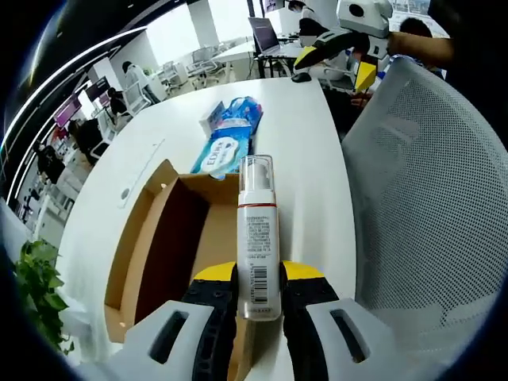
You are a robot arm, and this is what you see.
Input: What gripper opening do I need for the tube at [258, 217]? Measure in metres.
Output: ~0.026 m
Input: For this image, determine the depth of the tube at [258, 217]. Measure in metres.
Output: ~0.108 m
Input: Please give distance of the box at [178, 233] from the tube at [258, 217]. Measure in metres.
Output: ~0.198 m
